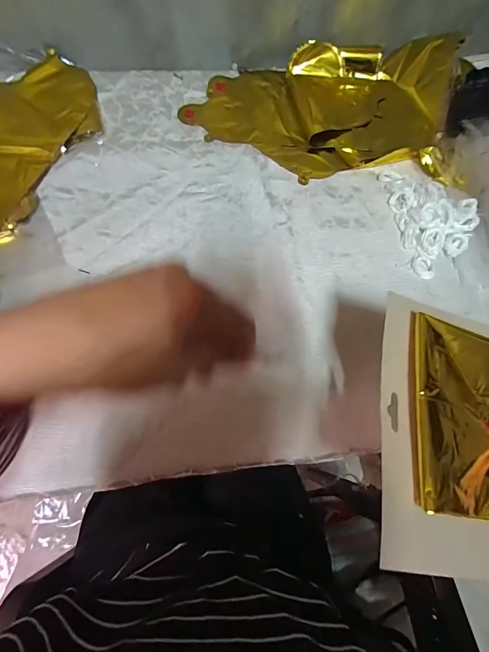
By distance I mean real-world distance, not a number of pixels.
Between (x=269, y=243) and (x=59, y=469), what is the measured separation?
349mm

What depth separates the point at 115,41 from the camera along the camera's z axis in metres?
0.481

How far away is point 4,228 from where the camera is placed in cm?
39.9

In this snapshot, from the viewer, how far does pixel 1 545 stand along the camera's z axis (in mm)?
898

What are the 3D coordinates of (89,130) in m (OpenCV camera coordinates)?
(-0.224, -0.282, 0.469)

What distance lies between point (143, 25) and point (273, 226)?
1.146 feet

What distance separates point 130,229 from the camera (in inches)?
16.71

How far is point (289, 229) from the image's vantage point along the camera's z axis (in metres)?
0.442

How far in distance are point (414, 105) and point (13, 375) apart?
0.625m

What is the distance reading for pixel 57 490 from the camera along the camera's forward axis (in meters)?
0.313

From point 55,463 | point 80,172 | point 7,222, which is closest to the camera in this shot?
point 55,463

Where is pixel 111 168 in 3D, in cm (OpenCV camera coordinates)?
(-18.8, -22.2, 45.7)

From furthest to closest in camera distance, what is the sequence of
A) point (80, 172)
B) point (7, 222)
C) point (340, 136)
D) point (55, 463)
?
point (340, 136)
point (80, 172)
point (7, 222)
point (55, 463)

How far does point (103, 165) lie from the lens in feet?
1.502

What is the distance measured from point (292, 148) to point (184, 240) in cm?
22.4

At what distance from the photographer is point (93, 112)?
1.570 feet

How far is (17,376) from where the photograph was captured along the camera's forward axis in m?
0.133

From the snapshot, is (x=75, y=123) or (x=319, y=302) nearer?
(x=319, y=302)

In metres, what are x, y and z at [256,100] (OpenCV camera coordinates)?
(0.018, -0.354, 0.507)

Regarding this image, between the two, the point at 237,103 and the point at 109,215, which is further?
the point at 237,103

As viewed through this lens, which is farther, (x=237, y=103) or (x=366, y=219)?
(x=237, y=103)

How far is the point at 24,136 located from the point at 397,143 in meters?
0.533

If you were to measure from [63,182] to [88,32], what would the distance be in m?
0.231
